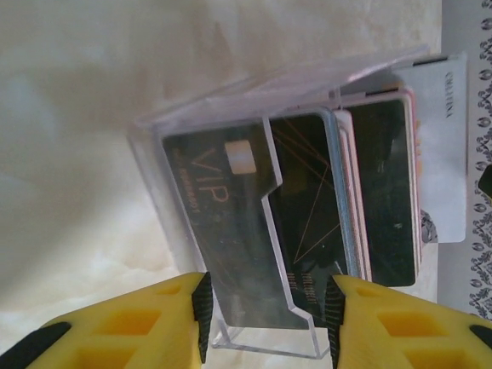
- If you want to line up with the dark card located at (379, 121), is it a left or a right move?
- Right.
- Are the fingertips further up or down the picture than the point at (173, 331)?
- Up.
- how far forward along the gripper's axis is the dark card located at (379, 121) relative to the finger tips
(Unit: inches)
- Approximately 1.9 inches.
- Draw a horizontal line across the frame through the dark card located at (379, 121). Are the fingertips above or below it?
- Below.
